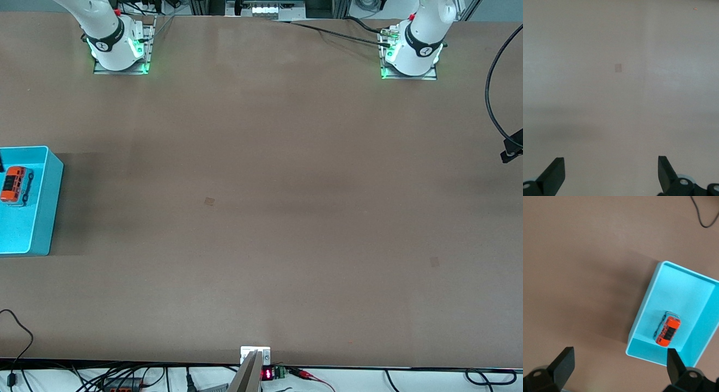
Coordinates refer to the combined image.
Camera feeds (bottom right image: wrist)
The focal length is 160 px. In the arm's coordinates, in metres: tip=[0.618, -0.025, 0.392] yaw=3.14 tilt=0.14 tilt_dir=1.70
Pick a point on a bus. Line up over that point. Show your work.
Bus: pixel (667, 333)
Where the gripper would land: (626, 283)
Offset right in the picture ≈ 0.138 m
Offset up in the picture ≈ -0.168 m
Picture right, in the arm's axes = (cos(yaw), sin(yaw)) = (cos(3.14), sin(3.14)) = (-1.000, 0.002)
Picture up, in the arm's axes = (-sin(yaw), cos(yaw)) = (-0.002, -1.000)
Move = offset right × picture right + offset up × picture up = 0.138 × (-1.000, 0.002) + (-0.168) × (-0.002, -1.000) = (-0.138, 0.168) m
Target = tip + move = (0.618, -0.025) + (-0.138, 0.168) = (0.480, 0.143) m
Length of the move = √((-0.138)² + 0.168²) = 0.217 m
Lined up to begin with (within 0.02 m)? 0.217 ≥ 0.02, so no
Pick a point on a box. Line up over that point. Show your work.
Box: pixel (684, 294)
Where the gripper would land: (626, 283)
Offset right in the picture ≈ 0.208 m
Offset up in the picture ≈ -0.045 m
Picture right, in the arm's axes = (cos(yaw), sin(yaw)) = (cos(3.14), sin(3.14)) = (-1.000, 0.002)
Picture up, in the arm's axes = (-sin(yaw), cos(yaw)) = (-0.002, -1.000)
Move = offset right × picture right + offset up × picture up = 0.208 × (-1.000, 0.002) + (-0.045) × (-0.002, -1.000) = (-0.208, 0.045) m
Target = tip + move = (0.618, -0.025) + (-0.208, 0.045) = (0.410, 0.020) m
Length of the move = √((-0.208)² + 0.045²) = 0.213 m
Lined up to begin with (within 0.02 m)? 0.213 ≥ 0.02, so no
